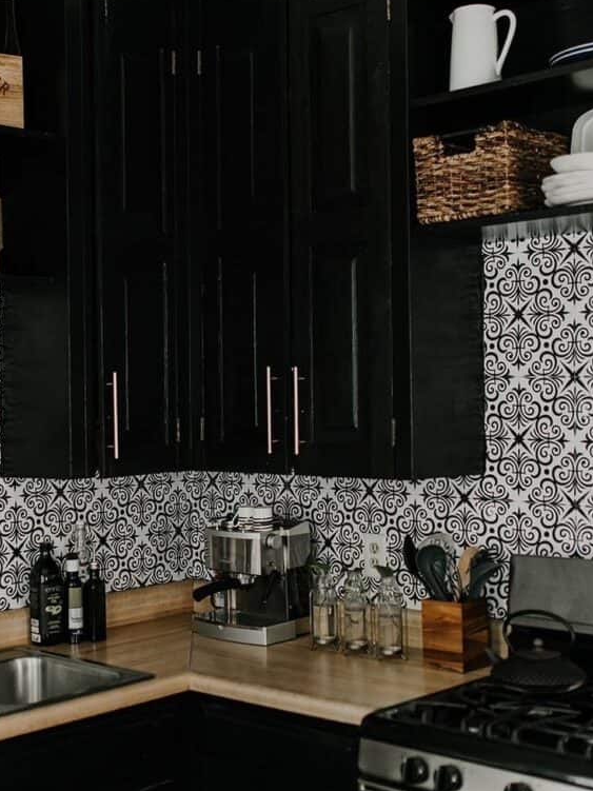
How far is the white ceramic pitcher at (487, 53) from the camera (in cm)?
286.5
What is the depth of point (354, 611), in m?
3.176
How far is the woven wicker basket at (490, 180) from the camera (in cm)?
282.4
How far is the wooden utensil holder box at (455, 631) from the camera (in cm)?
296.7
